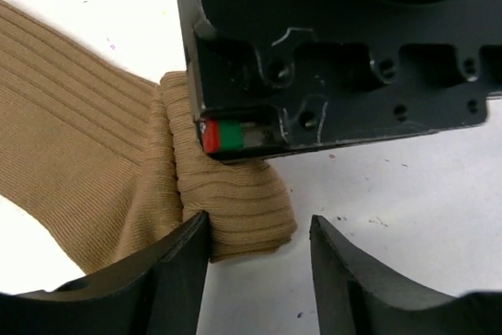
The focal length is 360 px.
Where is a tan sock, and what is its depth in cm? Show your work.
Location: (90, 147)
Edges: (77, 262), (149, 83)
Apparent size = sqrt((149 - 77)^2 + (262 - 83)^2) = 193 px
Real size: about 8.7 cm
Distance = focal length * real size / apparent size = 360 * 8.7 / 193 = 16.2 cm
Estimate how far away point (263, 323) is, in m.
0.161
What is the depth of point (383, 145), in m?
0.190
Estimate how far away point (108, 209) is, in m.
0.153
